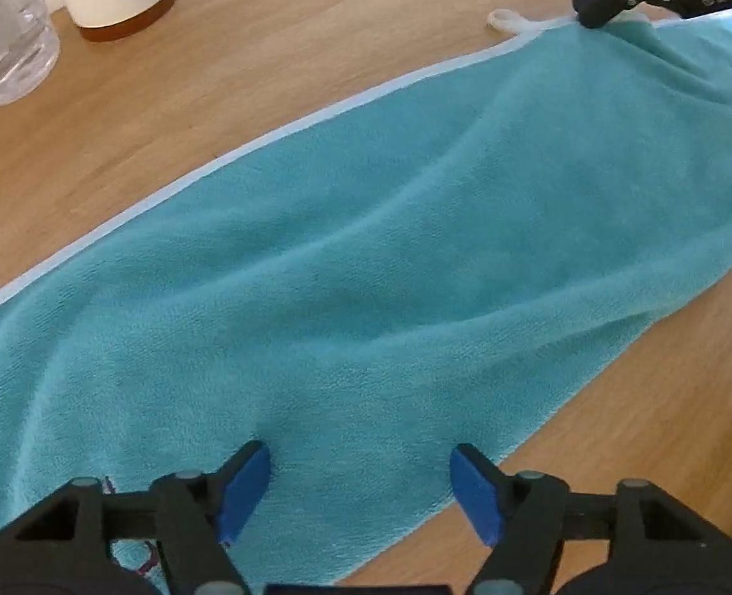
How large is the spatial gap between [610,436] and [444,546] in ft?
0.261

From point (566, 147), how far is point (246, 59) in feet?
0.546

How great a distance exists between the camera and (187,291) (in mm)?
178

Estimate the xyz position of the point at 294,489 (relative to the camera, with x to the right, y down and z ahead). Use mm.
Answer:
(-25, 67, 158)

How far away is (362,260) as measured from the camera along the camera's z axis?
0.604 ft

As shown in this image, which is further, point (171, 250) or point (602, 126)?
point (602, 126)

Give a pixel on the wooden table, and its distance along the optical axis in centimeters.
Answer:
(297, 27), 22.8 centimeters

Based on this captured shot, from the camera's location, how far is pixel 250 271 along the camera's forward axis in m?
0.181

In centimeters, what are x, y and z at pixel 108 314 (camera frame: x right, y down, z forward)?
(-10.3, 0.5, 17.3)

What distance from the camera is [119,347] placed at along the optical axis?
0.169m

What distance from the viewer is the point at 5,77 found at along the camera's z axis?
18.5cm

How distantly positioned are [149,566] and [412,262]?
15.4 centimetres

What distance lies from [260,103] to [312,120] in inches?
1.12

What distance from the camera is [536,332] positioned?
179mm

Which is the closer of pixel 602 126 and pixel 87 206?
pixel 87 206

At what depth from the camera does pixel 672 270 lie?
193mm

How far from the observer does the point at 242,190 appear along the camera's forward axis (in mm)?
192

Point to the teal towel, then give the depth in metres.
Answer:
(334, 258), 0.184 metres

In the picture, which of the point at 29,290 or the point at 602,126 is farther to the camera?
the point at 602,126
